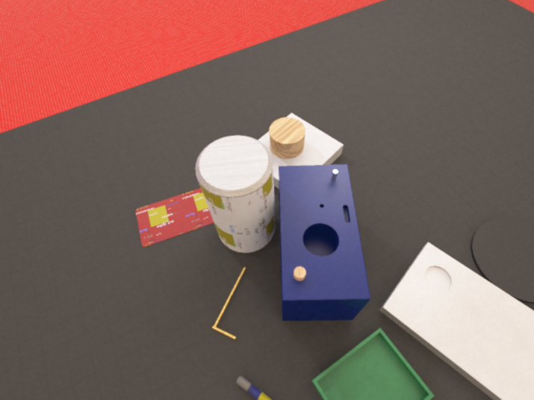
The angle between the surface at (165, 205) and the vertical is 90 deg.
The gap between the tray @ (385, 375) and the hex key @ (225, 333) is 8 centimeters.
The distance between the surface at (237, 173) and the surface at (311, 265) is 10 centimeters.
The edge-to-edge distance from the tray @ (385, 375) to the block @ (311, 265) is 2 centimeters.
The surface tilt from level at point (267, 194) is 90 deg.
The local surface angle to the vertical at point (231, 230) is 0 deg.
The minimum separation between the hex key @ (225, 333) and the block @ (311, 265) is 4 centimeters.
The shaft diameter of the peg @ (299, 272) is 1 centimeter.
